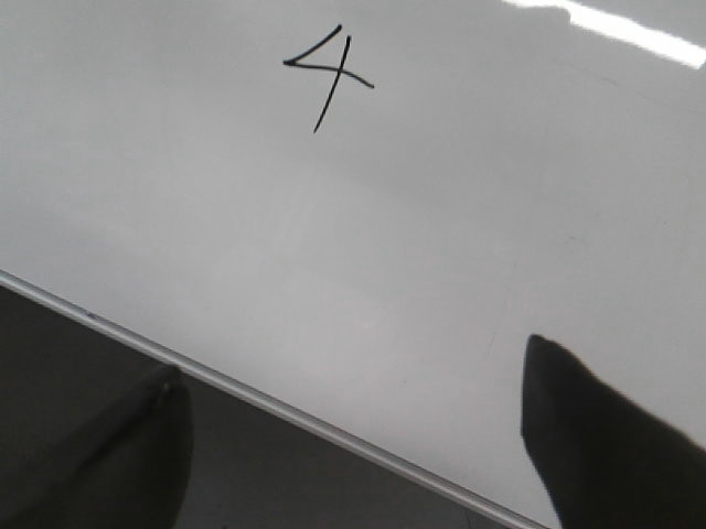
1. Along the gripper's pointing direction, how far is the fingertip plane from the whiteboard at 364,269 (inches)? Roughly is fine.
12 in
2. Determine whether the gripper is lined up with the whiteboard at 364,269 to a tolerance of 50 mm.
nope
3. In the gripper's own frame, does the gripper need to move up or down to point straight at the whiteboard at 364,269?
down
